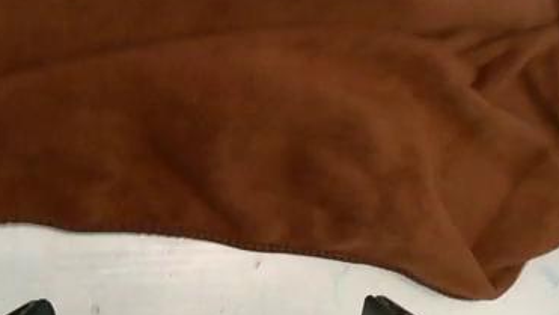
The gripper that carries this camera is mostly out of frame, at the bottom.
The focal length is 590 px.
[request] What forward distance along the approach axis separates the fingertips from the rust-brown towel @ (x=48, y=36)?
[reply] 14.0cm
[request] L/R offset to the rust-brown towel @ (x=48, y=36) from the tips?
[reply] 7.3cm left
